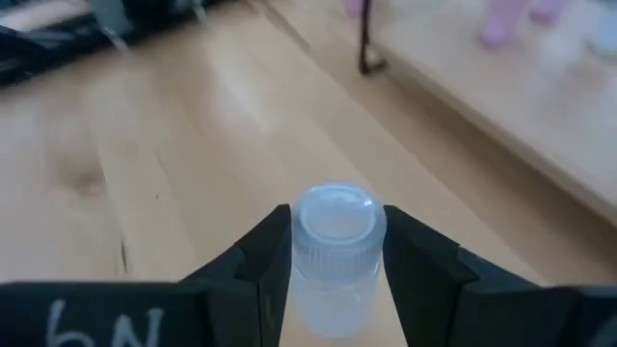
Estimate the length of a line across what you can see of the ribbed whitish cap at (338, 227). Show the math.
Physical span ~ 3.5 cm
Opposite edges: (338, 183), (338, 281)
Apparent span = 281 - 183 = 98 px
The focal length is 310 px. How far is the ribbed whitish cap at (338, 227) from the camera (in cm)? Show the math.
Distance from the camera = focal length * physical span / apparent span = 310 * 3.5 / 98 = 11.1 cm
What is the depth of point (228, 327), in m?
0.04
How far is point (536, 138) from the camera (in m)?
0.21
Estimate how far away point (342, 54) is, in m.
0.35
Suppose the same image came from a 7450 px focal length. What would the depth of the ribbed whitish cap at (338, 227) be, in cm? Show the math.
Distance from the camera = focal length * physical span / apparent span = 7450 * 3.5 / 98 = 266.1 cm
